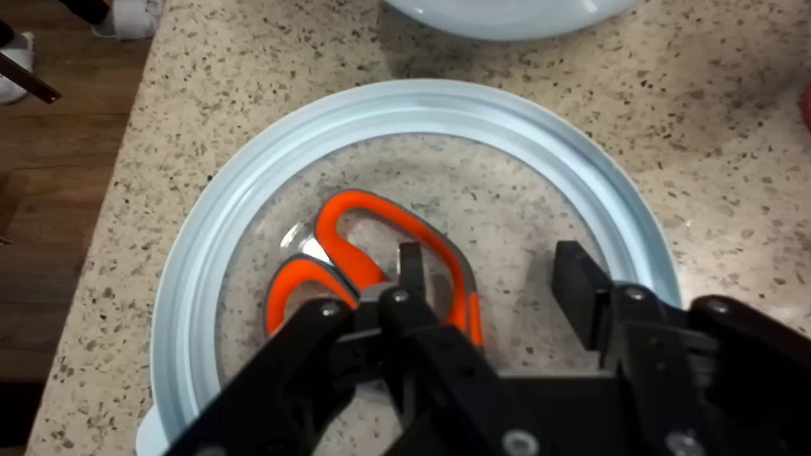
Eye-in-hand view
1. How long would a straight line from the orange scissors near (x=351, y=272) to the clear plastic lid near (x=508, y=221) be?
Looks like 65 mm.
